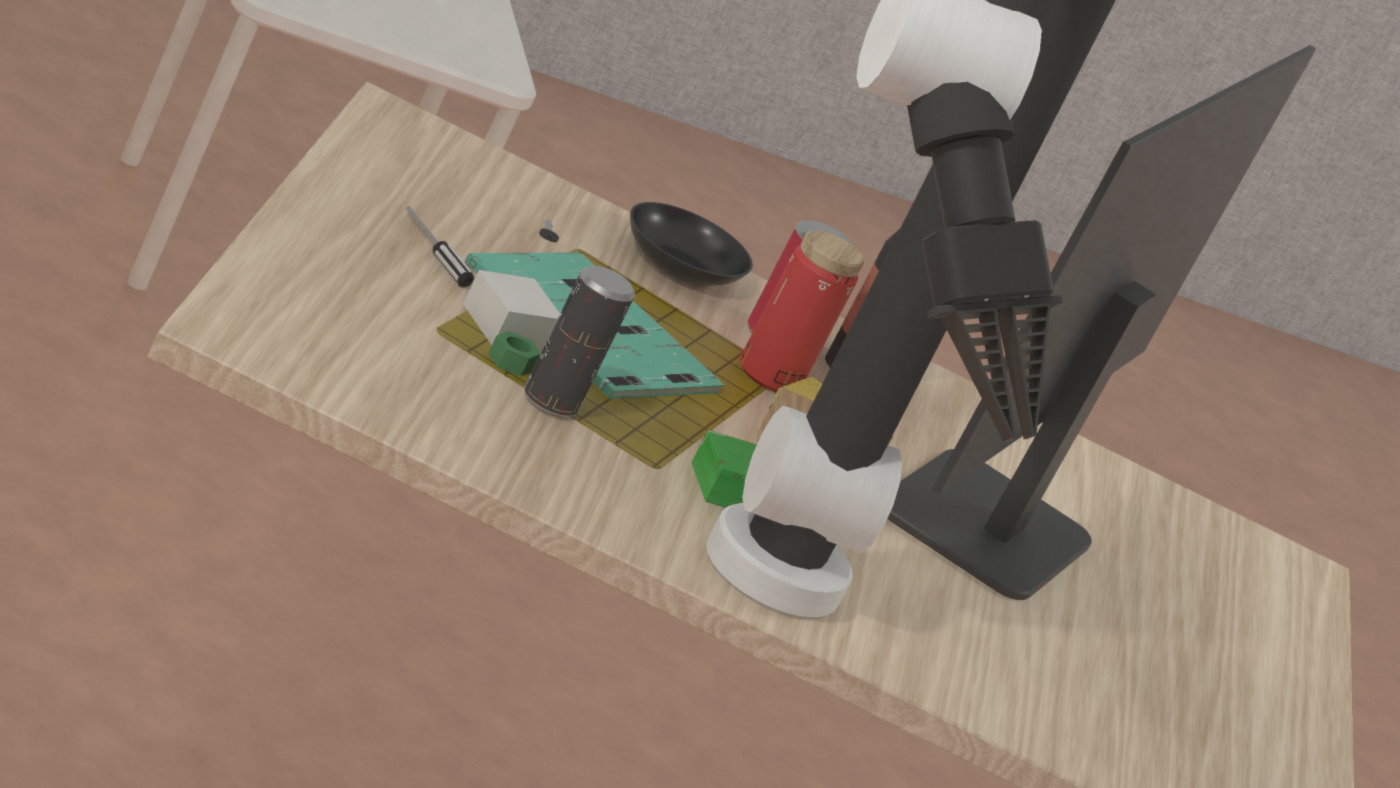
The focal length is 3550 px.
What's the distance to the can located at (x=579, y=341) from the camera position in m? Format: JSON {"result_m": 3.14}
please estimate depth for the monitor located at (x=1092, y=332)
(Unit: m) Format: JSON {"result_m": 3.27}
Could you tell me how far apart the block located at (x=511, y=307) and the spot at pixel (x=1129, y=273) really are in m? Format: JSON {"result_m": 0.57}
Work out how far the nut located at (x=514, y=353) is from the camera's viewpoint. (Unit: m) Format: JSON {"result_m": 3.21}
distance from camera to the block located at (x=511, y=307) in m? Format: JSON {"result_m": 3.24}
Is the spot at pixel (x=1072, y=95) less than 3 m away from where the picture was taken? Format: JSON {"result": false}
